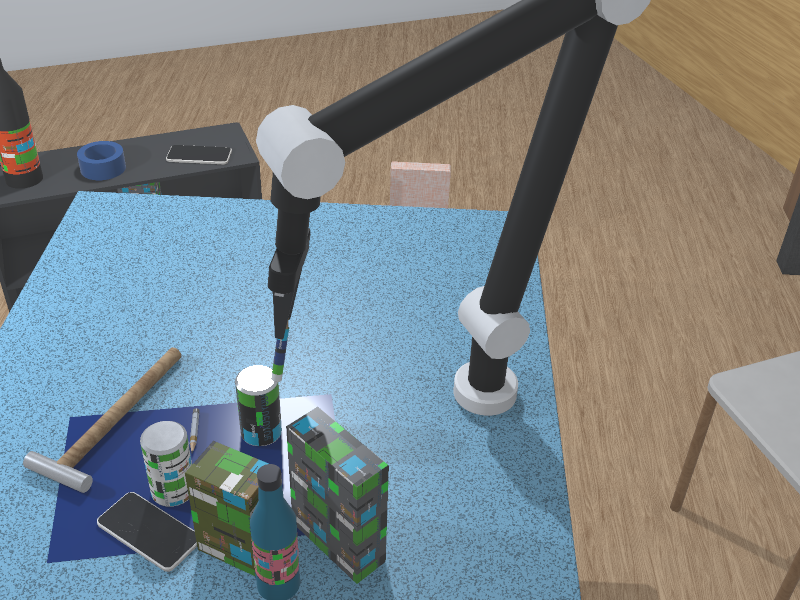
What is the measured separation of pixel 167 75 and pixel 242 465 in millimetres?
3484

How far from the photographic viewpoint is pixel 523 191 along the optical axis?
1.363 meters

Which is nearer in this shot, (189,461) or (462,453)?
(189,461)

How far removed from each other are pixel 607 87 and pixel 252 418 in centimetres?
340.8

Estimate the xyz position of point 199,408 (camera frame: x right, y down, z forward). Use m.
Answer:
(-0.333, 0.180, 1.569)

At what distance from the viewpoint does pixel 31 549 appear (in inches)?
52.89

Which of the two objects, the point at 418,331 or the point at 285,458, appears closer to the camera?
the point at 285,458

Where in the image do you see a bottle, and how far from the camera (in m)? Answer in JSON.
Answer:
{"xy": [274, 538], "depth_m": 1.202}

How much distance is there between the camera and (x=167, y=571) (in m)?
1.319

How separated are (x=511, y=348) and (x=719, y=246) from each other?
2.194 m

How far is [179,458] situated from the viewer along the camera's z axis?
1.354 metres

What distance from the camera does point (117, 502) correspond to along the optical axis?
1402mm

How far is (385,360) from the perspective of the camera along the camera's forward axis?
65.92 inches

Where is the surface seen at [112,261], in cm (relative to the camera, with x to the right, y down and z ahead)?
(-57.2, -7.7, 187.6)

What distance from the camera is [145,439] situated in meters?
1.349

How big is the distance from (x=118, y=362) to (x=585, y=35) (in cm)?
96.0

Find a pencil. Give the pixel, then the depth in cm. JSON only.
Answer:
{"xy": [194, 429], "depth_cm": 151.8}

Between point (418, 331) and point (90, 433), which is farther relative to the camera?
point (418, 331)

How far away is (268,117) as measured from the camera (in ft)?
3.786
